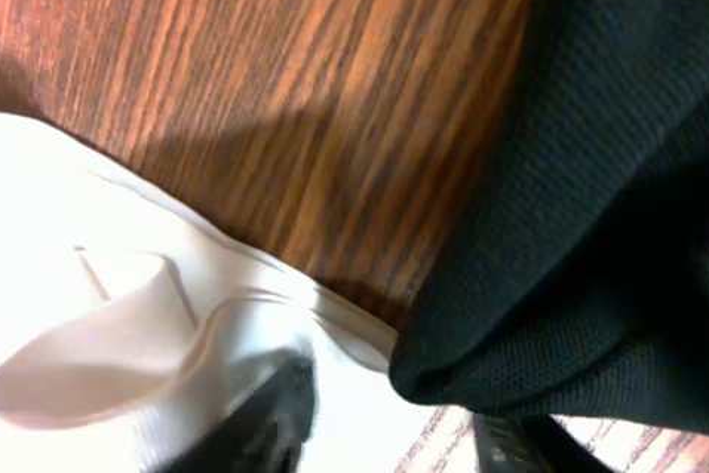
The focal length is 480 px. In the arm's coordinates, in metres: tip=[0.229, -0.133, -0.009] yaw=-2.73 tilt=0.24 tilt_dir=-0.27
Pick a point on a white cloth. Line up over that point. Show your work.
White cloth: pixel (110, 319)
Going straight down, the gripper lands at: (392, 374)
Offset right in the picture ~ -0.066 m
Offset up in the picture ~ 0.004 m
Picture right, in the arm's axes = (cos(yaw), sin(yaw)) = (cos(-2.73), sin(-2.73)) = (-0.916, -0.400)
Picture up, in the arm's axes = (-sin(yaw), cos(yaw)) = (0.400, -0.916)
Move = offset right * picture right + offset up * picture up = -0.066 * (-0.916, -0.400) + 0.004 * (0.400, -0.916) = (0.062, 0.023) m
Goal = tip + move = (0.229, -0.133) + (0.062, 0.023) = (0.291, -0.110) m
Length of the move = sqrt(0.062**2 + 0.023**2) = 0.066 m
Lined up before the move (within 0.02 m)? 0.066 >= 0.02, so no
